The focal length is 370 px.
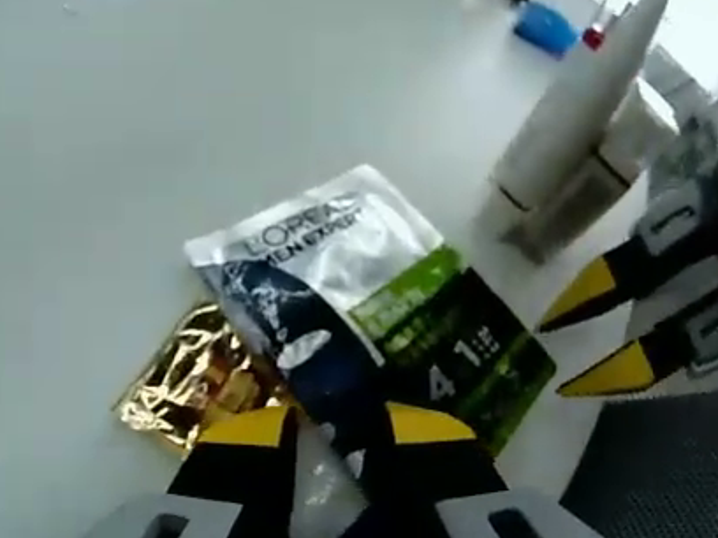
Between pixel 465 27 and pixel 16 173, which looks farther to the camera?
pixel 465 27

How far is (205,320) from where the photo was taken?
0.141 meters

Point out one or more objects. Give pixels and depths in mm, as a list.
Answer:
- crumpled gold foil packet (189, 380): 127 mm
- white table (41, 167): 147 mm
- tall white tube (586, 88): 126 mm

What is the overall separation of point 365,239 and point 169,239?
0.307 feet

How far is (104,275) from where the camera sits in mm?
136

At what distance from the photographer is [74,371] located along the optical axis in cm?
11.2

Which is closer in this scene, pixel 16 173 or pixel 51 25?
pixel 16 173

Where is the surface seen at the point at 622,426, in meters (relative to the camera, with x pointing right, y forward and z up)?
(0.165, 0.173, -0.098)

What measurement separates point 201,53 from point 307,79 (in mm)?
88

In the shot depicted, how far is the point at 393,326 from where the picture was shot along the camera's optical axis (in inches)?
6.40

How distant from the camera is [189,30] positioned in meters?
0.247

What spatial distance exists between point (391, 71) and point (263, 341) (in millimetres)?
252

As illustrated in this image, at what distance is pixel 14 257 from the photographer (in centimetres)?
12.1

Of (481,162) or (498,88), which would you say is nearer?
(481,162)

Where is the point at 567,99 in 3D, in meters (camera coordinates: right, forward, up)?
(0.097, 0.139, 0.075)

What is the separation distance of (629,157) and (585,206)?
38 millimetres

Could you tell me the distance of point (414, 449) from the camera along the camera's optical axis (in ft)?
0.284

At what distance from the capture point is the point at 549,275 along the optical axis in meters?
0.216
